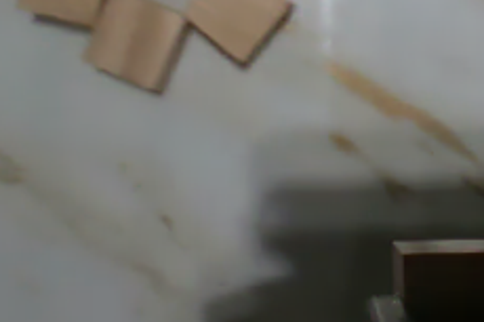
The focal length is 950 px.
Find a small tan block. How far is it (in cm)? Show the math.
Pixel: (137, 38)
Edge pixels: (96, 23), (178, 57)
Size in pixels = sqrt((178 - 96)**2 + (57 - 23)**2) = 89 px
True size ~ 3.2 cm
Depth = focal length * true size / size in pixels = 950 * 3.2 / 89 = 34.2 cm
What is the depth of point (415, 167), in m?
0.379
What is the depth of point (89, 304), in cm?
38.3
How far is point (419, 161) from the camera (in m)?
0.378
